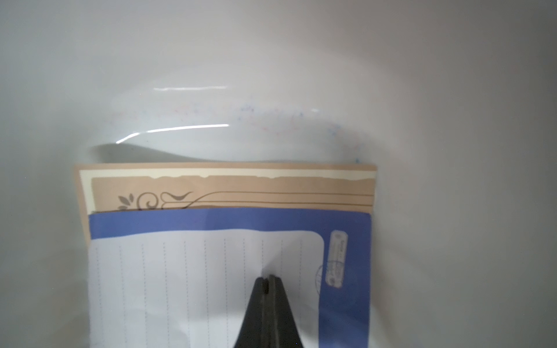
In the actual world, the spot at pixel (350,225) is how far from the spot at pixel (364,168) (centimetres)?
~2.5 centimetres
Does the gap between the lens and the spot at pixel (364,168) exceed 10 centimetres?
no
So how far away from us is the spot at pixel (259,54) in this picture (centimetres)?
~8.1 centimetres
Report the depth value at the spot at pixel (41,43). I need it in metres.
~0.080 metres
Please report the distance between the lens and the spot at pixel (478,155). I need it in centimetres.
~8.6 centimetres
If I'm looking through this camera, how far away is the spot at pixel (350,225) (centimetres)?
~8.9 centimetres
